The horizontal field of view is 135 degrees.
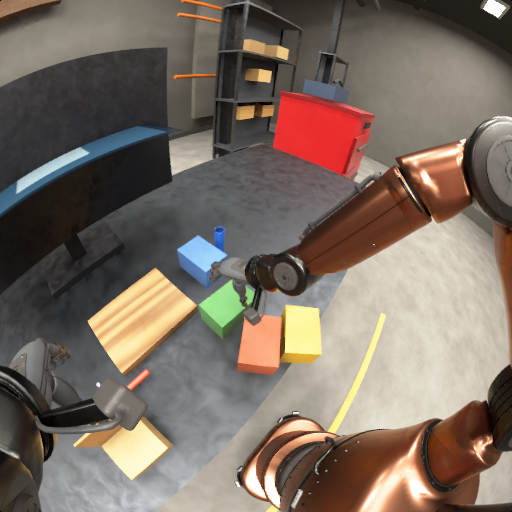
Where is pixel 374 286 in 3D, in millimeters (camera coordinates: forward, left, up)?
(1804, -1102, -284)

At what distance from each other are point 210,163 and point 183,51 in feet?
13.418

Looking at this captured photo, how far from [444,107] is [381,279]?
4.832 meters

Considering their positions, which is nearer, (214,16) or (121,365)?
(121,365)

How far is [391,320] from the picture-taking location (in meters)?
1.558

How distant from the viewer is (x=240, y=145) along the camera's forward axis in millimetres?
3179

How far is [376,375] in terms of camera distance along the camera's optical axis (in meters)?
1.227

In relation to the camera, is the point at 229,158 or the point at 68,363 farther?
the point at 229,158

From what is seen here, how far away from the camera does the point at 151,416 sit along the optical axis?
374mm

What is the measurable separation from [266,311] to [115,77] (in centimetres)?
85.3

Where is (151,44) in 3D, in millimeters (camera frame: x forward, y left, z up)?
(2287, 1916, 3879)

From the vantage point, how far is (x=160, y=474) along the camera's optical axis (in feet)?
0.902

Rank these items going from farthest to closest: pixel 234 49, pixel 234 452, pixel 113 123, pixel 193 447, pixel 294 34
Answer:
pixel 294 34
pixel 234 49
pixel 234 452
pixel 113 123
pixel 193 447

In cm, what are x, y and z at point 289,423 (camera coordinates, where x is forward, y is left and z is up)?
(81.7, -16.0, -80.1)

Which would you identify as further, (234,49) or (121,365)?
(234,49)

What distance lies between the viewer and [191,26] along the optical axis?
250.3 centimetres

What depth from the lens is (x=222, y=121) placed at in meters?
2.912

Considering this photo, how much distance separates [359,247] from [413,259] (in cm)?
263.5

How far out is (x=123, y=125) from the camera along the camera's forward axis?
519 millimetres

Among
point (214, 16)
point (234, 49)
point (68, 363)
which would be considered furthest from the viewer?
point (214, 16)

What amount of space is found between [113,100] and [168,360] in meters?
0.767

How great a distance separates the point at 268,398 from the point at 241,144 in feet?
11.215

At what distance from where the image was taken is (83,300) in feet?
1.796
